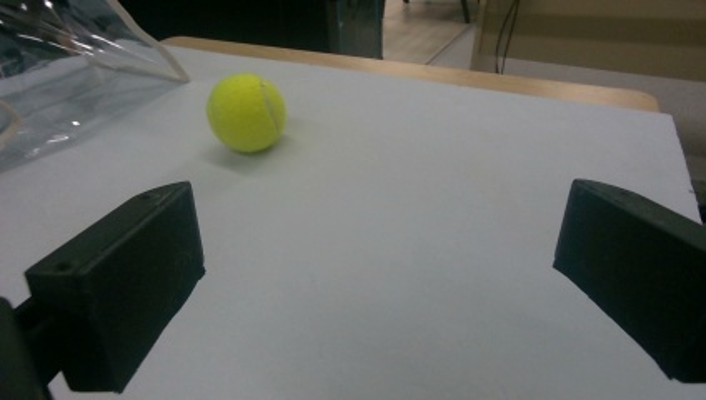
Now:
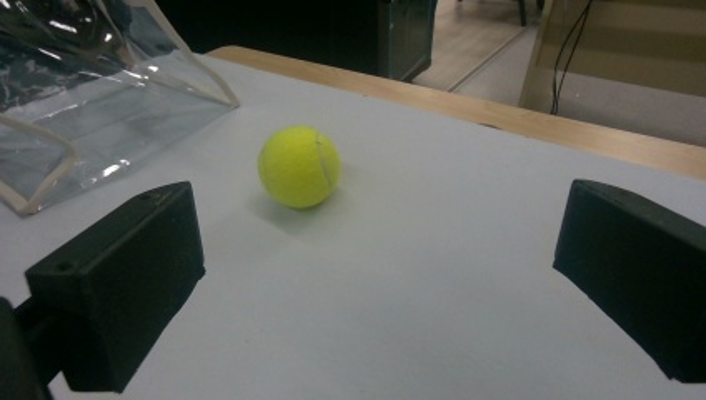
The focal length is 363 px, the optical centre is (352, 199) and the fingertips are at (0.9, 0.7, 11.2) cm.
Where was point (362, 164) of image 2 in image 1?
[310, 116]
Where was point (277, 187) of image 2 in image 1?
[226, 128]
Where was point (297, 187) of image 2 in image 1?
[245, 126]
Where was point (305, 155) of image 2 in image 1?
[250, 95]
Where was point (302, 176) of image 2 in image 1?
[249, 115]
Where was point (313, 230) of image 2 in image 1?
[264, 171]
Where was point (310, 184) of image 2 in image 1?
[257, 122]
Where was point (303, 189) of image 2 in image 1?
[251, 127]
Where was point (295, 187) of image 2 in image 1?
[243, 126]
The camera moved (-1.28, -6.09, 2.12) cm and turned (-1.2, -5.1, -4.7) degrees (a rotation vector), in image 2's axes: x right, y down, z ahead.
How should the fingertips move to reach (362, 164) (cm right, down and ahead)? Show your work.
Same point in image 1: (310, 116)
Lens distortion: small
With the camera's turn undone = (310, 116) rotated by (1.2, 5.1, 4.7) degrees = (350, 107)
Disparity in y = 107 - 164 = -57 px
Pixels from centre = 107 - 199 = -92 px
Depth = (focal length * move down - pixels from centre * move ahead) / disparity = (363 * (-6.09) - (-92) * 2.12) / (-57) = (-2210.67 - (-195.04)) / (-57) = -2015.63 / (-57) = 35.4 cm
Right of the camera = (x - centre x) * depth / focal length = (362 - 352) * 35.4 / 363 = 1.0 cm
Down from the camera = (y - centre y) * depth / focal length = (164 - 199) * 35.4 / 363 = -3.4 cm
Offset = (right, down, depth) - fingertips = (1.0, -3.4, 35.4) - (0.9, 0.7, 11.2) = (0.1, -4.1, 24.2) cm
Is that point where the fingertips would close? no
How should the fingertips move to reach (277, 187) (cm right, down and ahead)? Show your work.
Same point in image 1: (226, 128)
Lens distortion: small
With the camera's turn undone = (226, 128) rotated by (1.2, 5.1, 4.7) degrees = (267, 113)
Disparity in y = 113 - 187 = -74 px
Pixels from centre = 113 - 199 = -86 px
Depth = (focal length * move down - pixels from centre * move ahead) / disparity = (363 * (-6.09) - (-86) * 2.12) / (-74) = (-2210.67 - (-182.32)) / (-74) = -2028.35 / (-74) = 27.4 cm
Right of the camera = (x - centre x) * depth / focal length = (277 - 352) * 27.4 / 363 = -5.7 cm
Down from the camera = (y - centre y) * depth / focal length = (187 - 199) * 27.4 / 363 = -0.9 cm
Offset = (right, down, depth) - fingertips = (-5.7, -0.9, 27.4) - (0.9, 0.7, 11.2) = (-6.6, -1.6, 16.2) cm
Is that point where the fingertips would close? no
